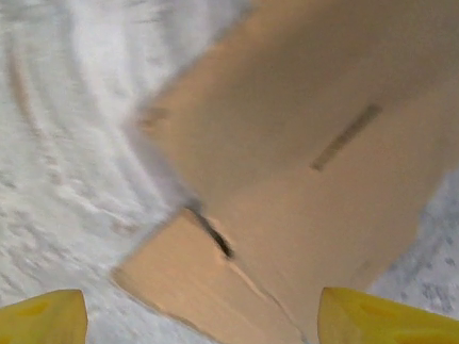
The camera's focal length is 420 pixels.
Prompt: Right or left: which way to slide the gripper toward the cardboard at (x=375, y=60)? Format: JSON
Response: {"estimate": "right"}

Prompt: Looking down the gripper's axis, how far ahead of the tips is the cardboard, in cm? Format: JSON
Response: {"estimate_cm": 11.2}

